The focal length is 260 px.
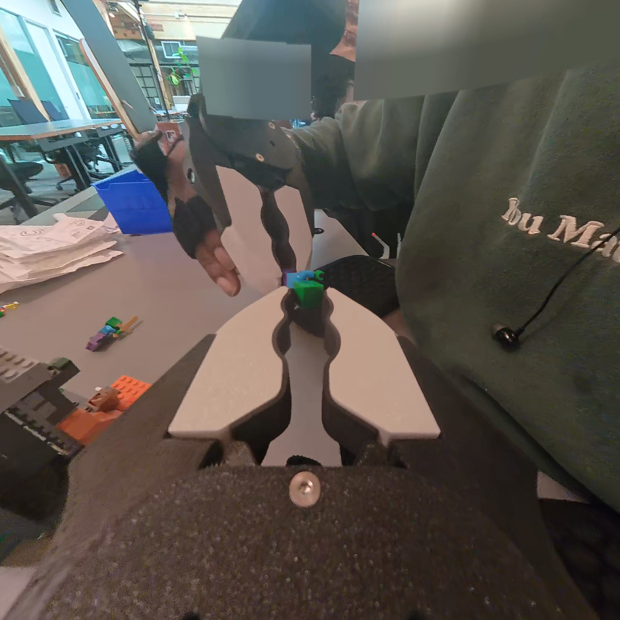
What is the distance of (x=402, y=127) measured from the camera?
306 mm

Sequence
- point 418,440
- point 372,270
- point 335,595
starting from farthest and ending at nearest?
point 372,270, point 418,440, point 335,595

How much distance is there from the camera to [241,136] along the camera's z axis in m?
0.17

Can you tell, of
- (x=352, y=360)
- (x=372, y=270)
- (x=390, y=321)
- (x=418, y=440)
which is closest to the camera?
(x=418, y=440)

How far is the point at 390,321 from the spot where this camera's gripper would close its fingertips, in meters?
0.20

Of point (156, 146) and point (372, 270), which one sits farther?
point (372, 270)

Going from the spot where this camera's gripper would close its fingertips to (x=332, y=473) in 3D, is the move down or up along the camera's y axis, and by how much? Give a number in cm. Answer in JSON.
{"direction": "down", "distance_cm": 4.2}

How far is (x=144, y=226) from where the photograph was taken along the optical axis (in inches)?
21.63

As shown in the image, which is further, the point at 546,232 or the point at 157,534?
the point at 546,232

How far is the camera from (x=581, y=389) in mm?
153

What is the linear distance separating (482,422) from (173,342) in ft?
1.01

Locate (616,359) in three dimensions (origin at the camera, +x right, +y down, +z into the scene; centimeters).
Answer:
(16.3, 2.7, 13.8)

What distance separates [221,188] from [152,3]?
6.95 meters

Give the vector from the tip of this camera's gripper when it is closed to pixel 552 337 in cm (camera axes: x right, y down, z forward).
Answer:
(15.8, 2.7, 2.4)

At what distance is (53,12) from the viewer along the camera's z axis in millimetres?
4359

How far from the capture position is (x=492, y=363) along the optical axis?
0.20 meters

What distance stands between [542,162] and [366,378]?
0.19 m

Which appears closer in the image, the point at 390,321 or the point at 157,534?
the point at 157,534

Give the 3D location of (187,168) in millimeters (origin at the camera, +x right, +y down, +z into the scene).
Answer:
(-71, -82, 150)

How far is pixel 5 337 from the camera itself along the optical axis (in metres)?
0.31

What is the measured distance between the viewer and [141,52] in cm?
463.4

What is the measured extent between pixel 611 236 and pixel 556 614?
16.8 centimetres

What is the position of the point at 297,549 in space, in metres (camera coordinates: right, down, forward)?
(-0.002, 0.039, 0.042)

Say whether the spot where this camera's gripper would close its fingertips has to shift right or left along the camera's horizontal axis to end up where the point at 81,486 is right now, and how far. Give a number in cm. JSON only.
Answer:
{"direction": "left", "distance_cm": 4.5}

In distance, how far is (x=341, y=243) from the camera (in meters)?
0.50

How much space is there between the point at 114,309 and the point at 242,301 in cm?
16.9

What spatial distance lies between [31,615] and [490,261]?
0.843 feet
